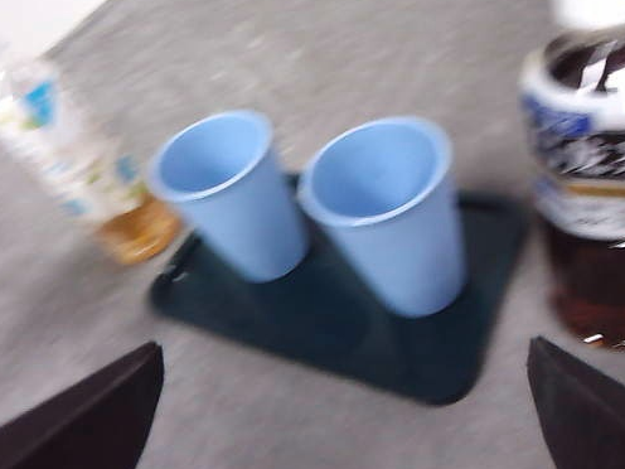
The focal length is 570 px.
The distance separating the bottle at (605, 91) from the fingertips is 14.1cm.
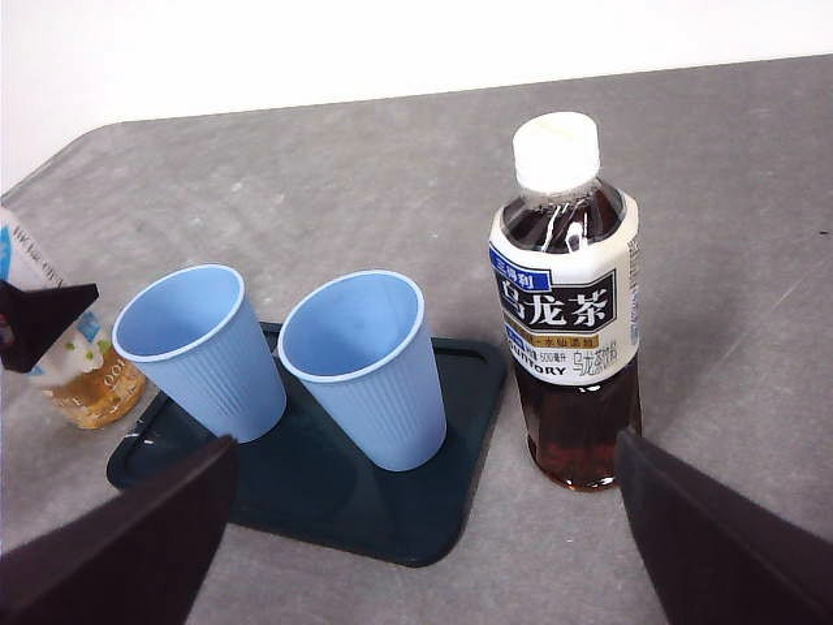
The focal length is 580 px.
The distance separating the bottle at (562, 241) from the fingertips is 12.3cm.
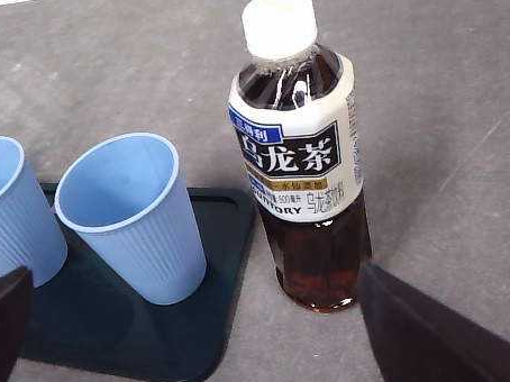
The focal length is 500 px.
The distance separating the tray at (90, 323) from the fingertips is 27.6cm.
